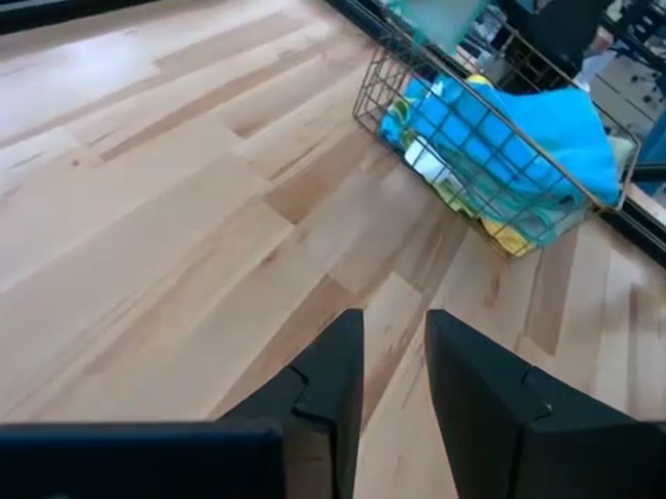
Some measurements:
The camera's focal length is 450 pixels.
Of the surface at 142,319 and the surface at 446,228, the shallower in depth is the surface at 142,319.
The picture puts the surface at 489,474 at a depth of 67 mm.
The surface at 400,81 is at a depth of 595 mm.
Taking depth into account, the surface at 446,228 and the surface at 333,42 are 299 mm apart.
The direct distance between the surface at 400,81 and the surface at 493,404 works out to 588 mm.
